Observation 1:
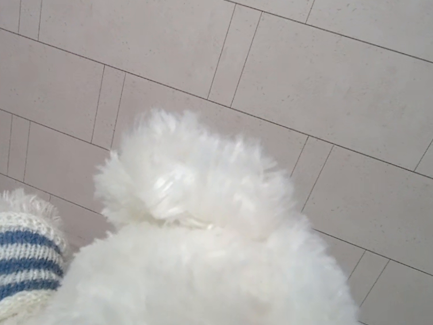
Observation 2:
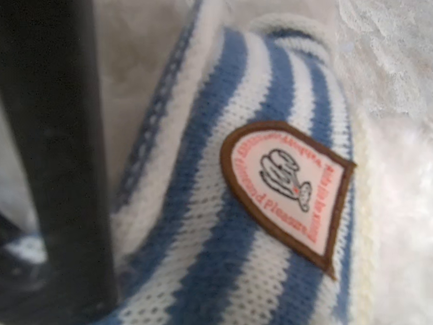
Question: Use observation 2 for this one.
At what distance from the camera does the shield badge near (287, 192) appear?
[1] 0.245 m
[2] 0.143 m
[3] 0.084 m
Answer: 3

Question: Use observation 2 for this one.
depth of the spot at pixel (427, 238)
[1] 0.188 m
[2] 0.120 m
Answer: 2

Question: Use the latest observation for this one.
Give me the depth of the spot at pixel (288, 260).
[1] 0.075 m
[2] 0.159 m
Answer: 1

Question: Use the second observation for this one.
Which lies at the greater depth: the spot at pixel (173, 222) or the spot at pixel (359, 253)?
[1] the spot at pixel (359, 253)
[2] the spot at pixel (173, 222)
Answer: 1

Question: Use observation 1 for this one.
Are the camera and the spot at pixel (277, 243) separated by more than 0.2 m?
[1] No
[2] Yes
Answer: 1

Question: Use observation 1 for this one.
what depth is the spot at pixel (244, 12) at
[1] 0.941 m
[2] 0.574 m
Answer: 2

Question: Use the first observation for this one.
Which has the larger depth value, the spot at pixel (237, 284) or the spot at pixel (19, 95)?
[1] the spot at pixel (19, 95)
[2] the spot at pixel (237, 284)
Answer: 1

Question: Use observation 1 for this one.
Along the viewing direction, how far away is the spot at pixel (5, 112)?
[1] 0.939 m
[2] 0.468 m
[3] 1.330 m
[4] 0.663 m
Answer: 4

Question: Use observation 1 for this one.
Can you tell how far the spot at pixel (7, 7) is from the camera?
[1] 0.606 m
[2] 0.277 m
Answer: 1

